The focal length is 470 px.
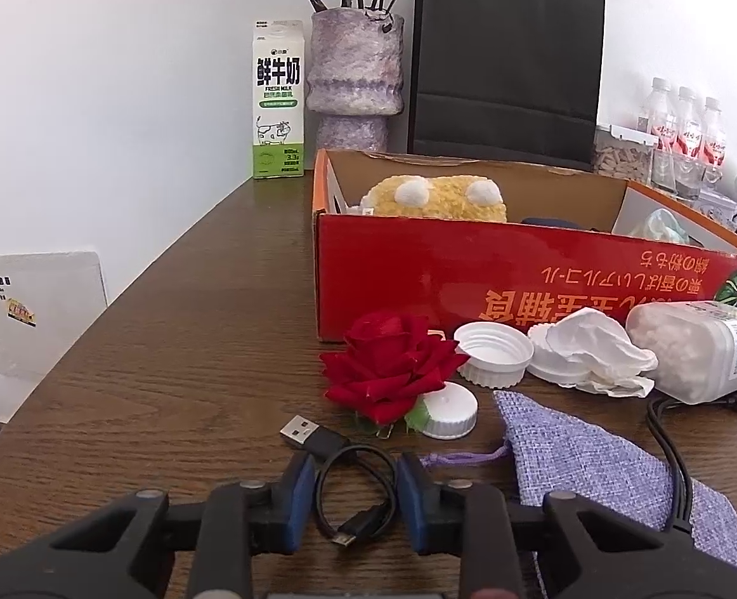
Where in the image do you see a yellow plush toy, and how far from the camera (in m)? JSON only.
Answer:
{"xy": [436, 199], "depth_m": 0.308}

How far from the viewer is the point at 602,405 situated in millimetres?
212

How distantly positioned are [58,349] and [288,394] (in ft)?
3.164

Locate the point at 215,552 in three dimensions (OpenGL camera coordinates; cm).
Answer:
(-2.5, -4.2, -6.8)

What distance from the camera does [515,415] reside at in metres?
0.174

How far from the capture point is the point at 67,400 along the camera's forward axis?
19.7cm

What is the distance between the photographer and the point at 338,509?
0.508 feet

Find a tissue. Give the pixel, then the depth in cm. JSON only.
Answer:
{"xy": [598, 345], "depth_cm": 20.1}

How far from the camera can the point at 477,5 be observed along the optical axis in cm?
53.7

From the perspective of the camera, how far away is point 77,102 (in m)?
0.686

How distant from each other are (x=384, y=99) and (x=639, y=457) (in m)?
0.547

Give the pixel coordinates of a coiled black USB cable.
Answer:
[354, 481]

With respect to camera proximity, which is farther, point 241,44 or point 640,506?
point 241,44

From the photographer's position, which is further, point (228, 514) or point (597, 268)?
point (597, 268)

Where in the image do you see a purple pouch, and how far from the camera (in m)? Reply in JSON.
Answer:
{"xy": [601, 469], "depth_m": 0.153}

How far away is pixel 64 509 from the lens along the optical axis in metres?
0.139

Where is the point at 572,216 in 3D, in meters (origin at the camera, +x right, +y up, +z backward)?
(0.214, 0.091, -0.464)

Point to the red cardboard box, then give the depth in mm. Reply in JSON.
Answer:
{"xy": [487, 278], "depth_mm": 238}

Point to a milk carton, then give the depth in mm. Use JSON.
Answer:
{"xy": [276, 101], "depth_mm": 606}

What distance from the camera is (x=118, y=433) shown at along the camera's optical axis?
0.181 meters

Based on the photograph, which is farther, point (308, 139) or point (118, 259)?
point (118, 259)

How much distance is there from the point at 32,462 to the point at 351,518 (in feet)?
0.458

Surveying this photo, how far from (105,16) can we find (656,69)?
93.5cm
